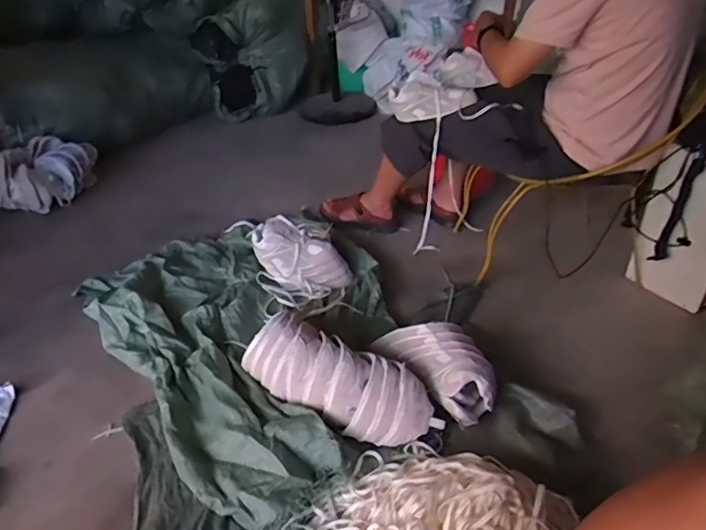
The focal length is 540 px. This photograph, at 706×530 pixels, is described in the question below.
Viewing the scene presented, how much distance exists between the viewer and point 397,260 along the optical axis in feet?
6.87

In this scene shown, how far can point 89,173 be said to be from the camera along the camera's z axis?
2.17 metres

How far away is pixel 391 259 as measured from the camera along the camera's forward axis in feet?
6.92

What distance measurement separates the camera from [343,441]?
3.518 feet

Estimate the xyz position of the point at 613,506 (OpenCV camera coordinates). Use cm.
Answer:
(16.8, 15.5, 35.0)

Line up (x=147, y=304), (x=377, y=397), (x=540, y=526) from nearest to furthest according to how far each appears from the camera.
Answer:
(x=540, y=526), (x=377, y=397), (x=147, y=304)

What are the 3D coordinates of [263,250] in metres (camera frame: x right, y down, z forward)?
(-0.258, -0.041, 1.568)

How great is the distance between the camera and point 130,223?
6.762 ft

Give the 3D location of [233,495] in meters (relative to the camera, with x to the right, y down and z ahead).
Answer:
(-0.210, 0.406, 0.959)

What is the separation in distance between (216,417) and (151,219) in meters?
1.19

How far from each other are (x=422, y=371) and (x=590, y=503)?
411 mm

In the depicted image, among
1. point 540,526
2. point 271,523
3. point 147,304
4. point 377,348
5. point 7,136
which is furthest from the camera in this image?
point 7,136

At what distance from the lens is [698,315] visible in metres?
1.56

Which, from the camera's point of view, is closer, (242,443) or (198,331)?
(242,443)

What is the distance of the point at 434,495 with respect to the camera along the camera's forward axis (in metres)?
0.86

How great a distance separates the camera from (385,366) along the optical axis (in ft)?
3.64

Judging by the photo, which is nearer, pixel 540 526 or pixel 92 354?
pixel 540 526

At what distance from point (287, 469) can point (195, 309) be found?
0.60 meters

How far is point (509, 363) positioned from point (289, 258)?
2.750 feet

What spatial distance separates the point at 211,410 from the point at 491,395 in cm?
57.7

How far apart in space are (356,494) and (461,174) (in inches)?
43.18

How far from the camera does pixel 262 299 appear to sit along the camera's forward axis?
1516 millimetres

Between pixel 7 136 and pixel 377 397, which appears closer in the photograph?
pixel 377 397
